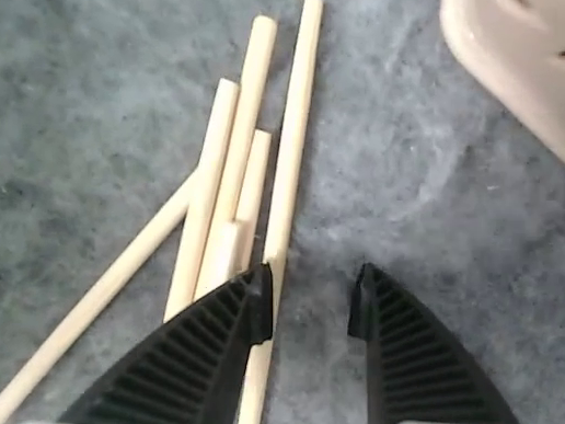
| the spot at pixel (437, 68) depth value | 11.9 cm |
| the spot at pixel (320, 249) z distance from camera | 12.6 cm |
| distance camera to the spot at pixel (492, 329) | 12.7 cm |
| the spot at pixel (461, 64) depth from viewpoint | 11.8 cm |
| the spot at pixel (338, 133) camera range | 12.2 cm |
